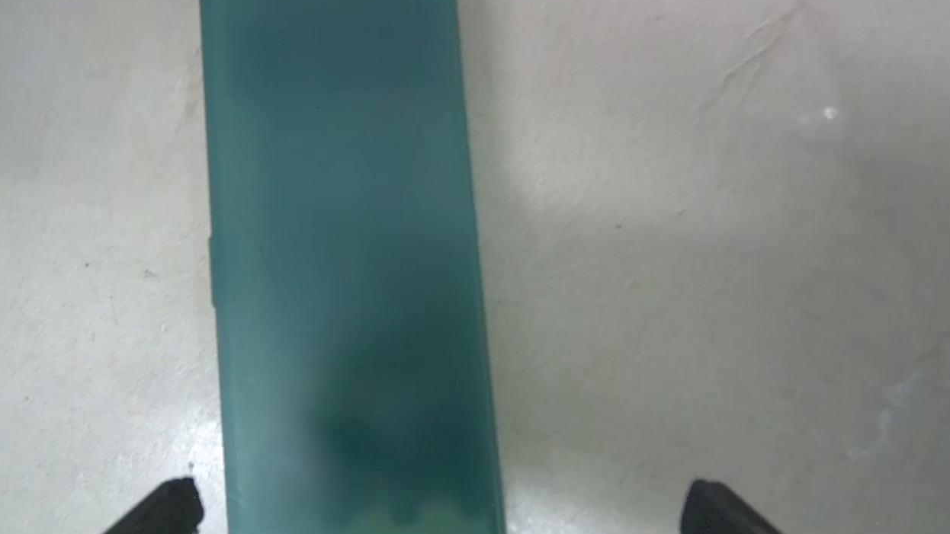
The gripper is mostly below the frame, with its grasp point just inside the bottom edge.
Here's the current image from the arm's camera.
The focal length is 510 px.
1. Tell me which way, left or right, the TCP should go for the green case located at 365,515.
I'm going with left.
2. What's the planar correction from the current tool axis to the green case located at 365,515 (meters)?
Move 0.020 m left and 0.033 m down.
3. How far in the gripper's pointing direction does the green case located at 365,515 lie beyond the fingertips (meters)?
That'd be 0.025 m.
